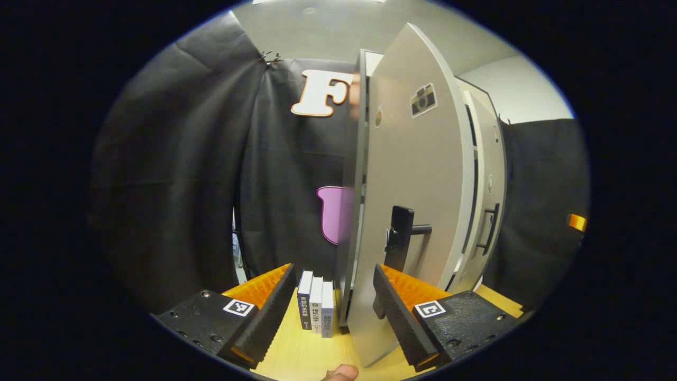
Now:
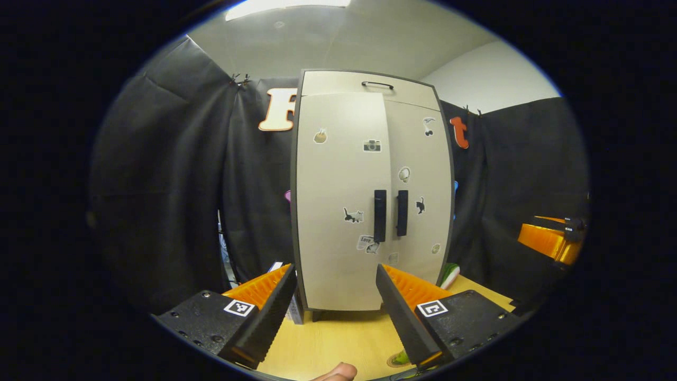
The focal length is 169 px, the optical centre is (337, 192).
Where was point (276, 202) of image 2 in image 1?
[305, 200]
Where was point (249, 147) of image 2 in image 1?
[277, 132]
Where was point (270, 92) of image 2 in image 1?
[305, 73]
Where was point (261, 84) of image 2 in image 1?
[295, 65]
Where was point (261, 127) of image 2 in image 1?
[294, 110]
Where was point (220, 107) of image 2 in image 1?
[246, 83]
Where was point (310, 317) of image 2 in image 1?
[337, 330]
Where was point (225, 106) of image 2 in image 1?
[250, 84]
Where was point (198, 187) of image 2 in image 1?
[210, 177]
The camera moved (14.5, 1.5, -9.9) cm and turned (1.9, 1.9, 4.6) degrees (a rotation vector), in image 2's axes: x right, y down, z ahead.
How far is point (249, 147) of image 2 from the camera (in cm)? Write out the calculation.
In image 1: (277, 132)
Lens distortion: too large to triangulate
Depth ~ 73.1 cm
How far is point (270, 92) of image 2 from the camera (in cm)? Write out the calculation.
In image 1: (305, 73)
Lens distortion: too large to triangulate
Depth ~ 71.5 cm
